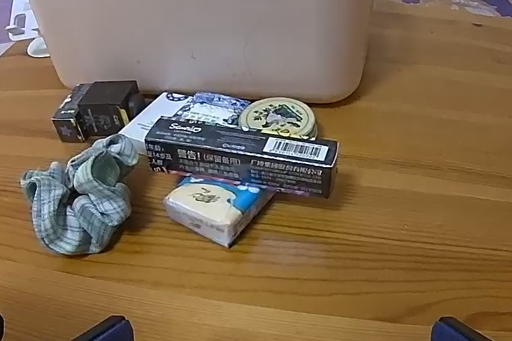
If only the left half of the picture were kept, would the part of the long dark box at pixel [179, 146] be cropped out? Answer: no
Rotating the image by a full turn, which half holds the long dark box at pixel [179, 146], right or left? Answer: left
